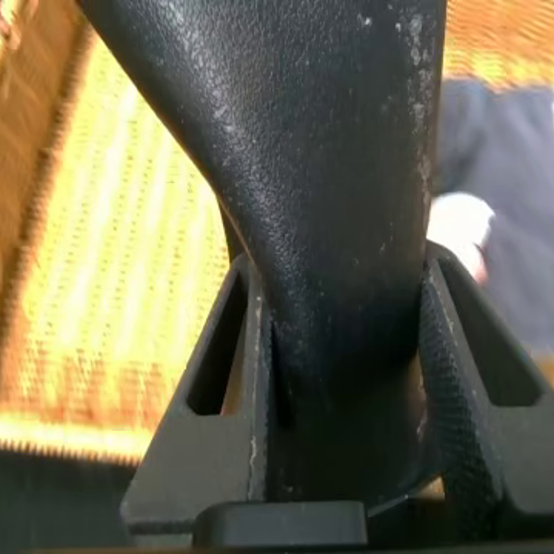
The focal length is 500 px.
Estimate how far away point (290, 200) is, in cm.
8.7
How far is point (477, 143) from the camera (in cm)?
28.8
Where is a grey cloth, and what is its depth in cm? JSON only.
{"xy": [502, 146], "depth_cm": 28.7}
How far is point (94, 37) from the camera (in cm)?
32.9
